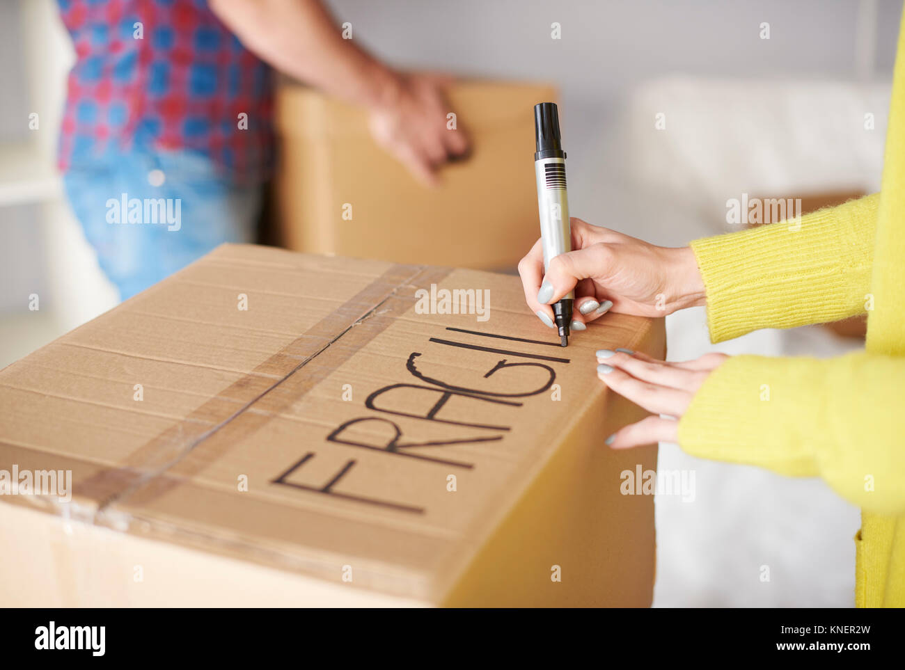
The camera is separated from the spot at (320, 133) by 7.0 ft.
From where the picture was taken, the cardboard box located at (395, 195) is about 7.3 ft away.
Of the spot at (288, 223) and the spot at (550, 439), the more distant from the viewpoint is the spot at (288, 223).
